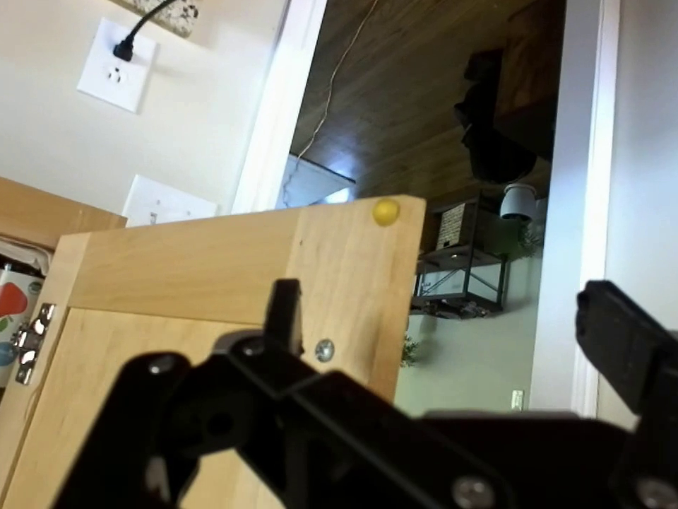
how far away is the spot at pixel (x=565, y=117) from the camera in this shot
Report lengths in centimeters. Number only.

155.4

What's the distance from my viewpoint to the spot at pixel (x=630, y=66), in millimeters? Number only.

1531

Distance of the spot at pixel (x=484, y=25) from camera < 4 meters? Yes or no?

yes

